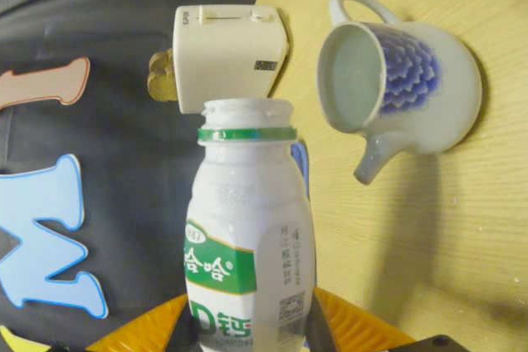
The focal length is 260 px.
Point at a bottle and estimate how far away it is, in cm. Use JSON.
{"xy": [247, 231], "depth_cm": 9.1}
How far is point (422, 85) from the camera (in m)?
0.104
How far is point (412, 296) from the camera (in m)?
0.167
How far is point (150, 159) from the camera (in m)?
0.495
